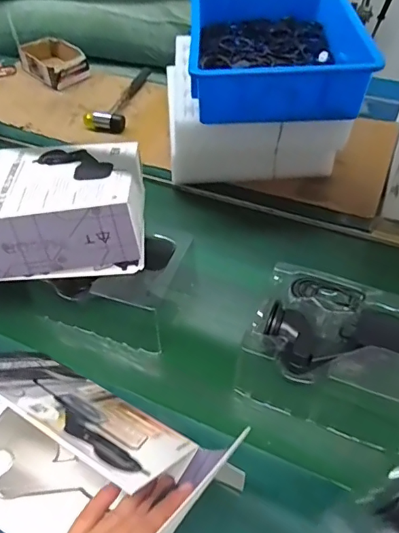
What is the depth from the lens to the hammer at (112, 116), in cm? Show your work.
Edge pixels: (84, 124), (152, 69)
Real span parallel to the image plane ≈ 19.8 cm
Span in the image = √((152 - 84)² + (124 - 69)²) = 87 px
Focal length ≈ 470 px
Distance = focal length × real span / span in the image = 470 × 19.8 / 87 = 107.0 cm
